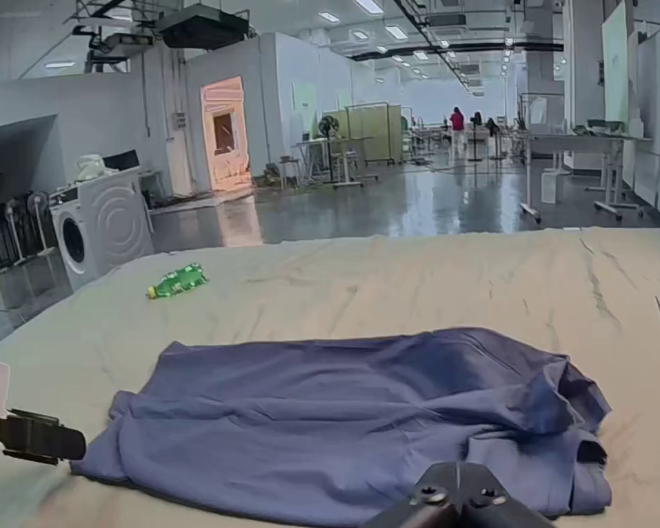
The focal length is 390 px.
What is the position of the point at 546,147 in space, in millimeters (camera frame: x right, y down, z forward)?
(1692, -999, 2762)

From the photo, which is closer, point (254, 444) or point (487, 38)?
point (254, 444)

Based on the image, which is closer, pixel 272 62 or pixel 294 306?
pixel 294 306

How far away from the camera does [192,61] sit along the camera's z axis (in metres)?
7.50

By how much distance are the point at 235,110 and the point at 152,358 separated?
7.76 m

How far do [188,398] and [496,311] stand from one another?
1.654ft

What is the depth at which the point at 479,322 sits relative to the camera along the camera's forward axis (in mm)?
595

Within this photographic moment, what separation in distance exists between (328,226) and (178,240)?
74.35 inches

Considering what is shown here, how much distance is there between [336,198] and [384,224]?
1781 mm

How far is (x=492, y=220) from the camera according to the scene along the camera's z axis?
10.363 ft

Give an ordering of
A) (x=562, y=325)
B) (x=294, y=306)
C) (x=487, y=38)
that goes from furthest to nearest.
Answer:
(x=487, y=38), (x=294, y=306), (x=562, y=325)

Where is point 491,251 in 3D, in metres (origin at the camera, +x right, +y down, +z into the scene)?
(0.397, -0.034, 0.914)

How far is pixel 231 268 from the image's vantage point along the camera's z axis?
1142mm

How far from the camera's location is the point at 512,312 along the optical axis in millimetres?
603

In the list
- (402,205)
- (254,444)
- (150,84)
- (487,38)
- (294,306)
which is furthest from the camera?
(150,84)

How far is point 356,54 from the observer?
7.28 metres

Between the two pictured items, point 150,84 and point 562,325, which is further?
point 150,84

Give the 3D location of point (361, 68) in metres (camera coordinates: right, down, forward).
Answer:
(0.406, -3.880, 7.298)

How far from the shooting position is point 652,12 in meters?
4.34

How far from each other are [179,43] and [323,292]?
7.89m

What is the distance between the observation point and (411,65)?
6.95m

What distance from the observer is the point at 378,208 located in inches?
166.56

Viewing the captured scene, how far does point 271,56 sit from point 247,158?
2.01 metres
